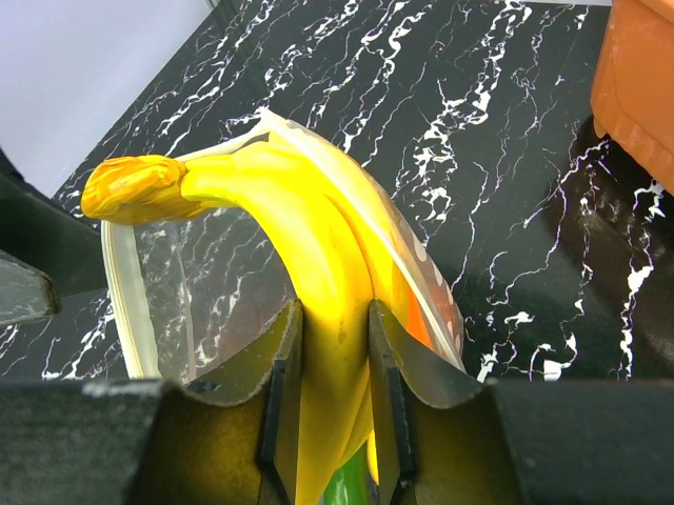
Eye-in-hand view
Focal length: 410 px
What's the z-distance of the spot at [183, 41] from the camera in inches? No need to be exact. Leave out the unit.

28

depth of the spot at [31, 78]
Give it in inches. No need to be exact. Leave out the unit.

22

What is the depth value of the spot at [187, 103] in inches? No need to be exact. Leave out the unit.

24

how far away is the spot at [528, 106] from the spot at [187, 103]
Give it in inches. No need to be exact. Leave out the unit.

19

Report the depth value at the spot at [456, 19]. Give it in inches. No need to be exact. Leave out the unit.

22

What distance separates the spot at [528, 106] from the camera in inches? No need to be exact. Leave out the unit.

18

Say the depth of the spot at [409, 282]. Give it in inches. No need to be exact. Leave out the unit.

6

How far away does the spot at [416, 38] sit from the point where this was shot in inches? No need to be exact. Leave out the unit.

22

